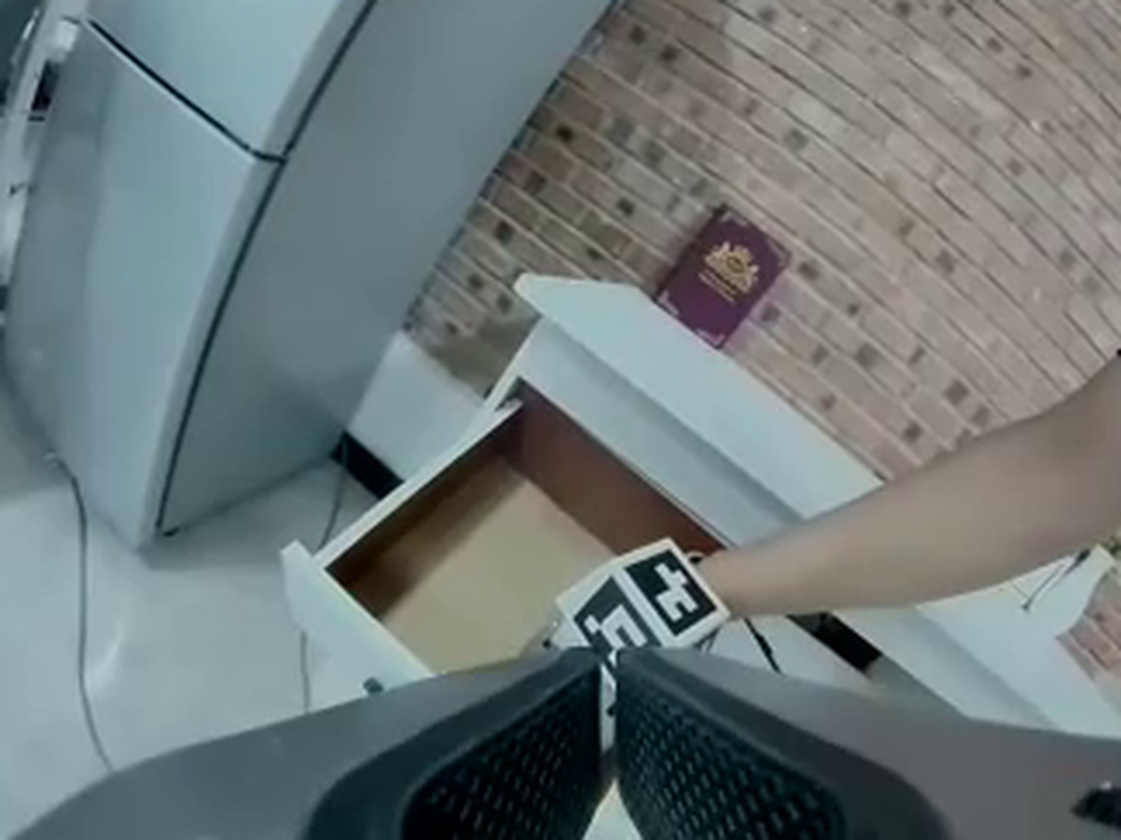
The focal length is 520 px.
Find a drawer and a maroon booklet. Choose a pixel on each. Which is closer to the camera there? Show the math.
Drawer: pixel (451, 572), depth ≈ 49.0 cm
Maroon booklet: pixel (728, 271), depth ≈ 89.9 cm
Comparison: 49.0 < 89.9
Closer to the camera: drawer
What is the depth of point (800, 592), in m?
0.323
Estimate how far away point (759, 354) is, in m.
0.961
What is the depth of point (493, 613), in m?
0.483
